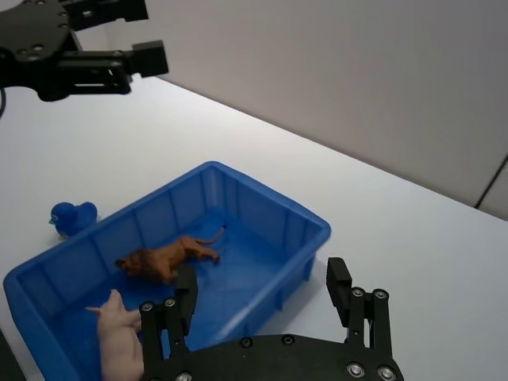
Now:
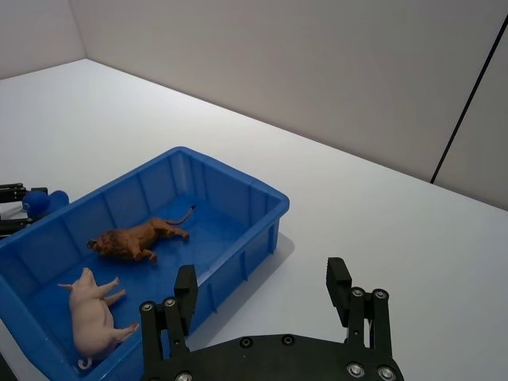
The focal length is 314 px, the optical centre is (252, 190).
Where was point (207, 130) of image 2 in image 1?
[236, 141]
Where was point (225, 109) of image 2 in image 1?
[254, 119]
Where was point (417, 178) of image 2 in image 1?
[460, 202]
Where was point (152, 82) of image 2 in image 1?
[180, 88]
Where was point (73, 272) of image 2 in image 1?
[100, 292]
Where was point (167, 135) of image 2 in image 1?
[194, 145]
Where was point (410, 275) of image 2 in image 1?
[460, 314]
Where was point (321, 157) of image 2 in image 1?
[356, 175]
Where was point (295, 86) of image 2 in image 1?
[330, 100]
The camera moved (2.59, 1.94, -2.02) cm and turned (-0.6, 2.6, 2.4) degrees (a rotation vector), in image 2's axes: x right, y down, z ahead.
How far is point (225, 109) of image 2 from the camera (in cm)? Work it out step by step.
Match in image 1: (254, 119)
Lens distortion: small
Without the rotation = (254, 119) rotated by (0.6, -2.6, -2.4) degrees = (237, 116)
Disparity in x = 237 - 225 = 12 px
Pixels from centre = 237 - 252 = -15 px
Depth = (focal length * move right - pixels from centre * move ahead) / disparity = (314 * 2.59 - (-15) * (-2.02)) / 12 = (813.26 - 30.3) / 12 = 782.96 / 12 = 65.2 cm
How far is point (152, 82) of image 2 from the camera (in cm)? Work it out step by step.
Match in image 1: (180, 88)
Lens distortion: small
Without the rotation = (180, 88) rotated by (0.6, -2.6, -2.4) degrees = (160, 87)
Disparity in x = 160 - 152 = 8 px, too small to triangulate
Depth: about 77.9 cm
